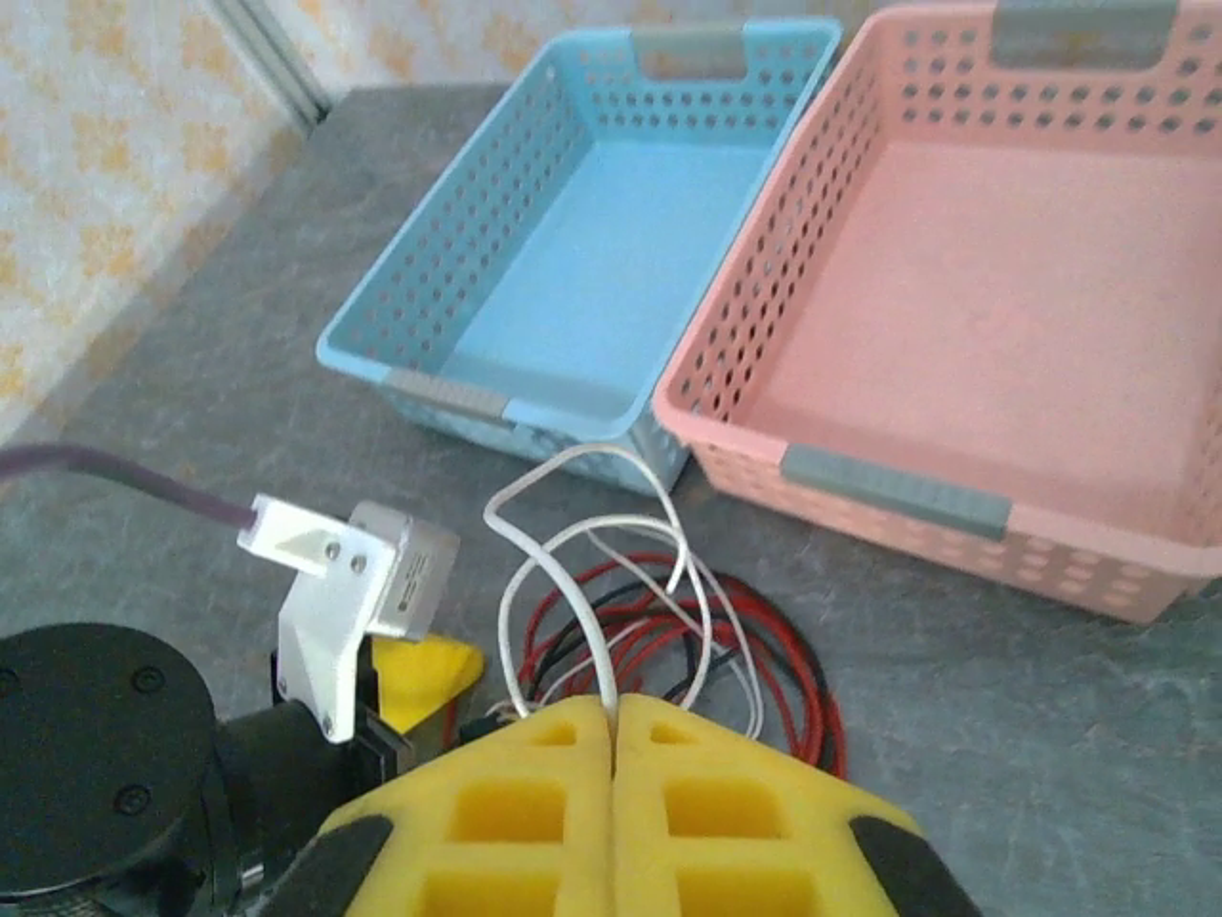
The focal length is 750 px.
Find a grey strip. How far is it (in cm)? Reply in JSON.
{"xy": [969, 511], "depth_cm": 25.0}
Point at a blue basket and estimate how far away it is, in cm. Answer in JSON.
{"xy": [524, 310], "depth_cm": 49.6}
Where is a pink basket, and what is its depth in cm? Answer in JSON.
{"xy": [948, 358], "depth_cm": 37.6}
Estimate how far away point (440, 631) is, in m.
0.39
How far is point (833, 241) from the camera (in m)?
0.44
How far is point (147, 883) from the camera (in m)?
0.18
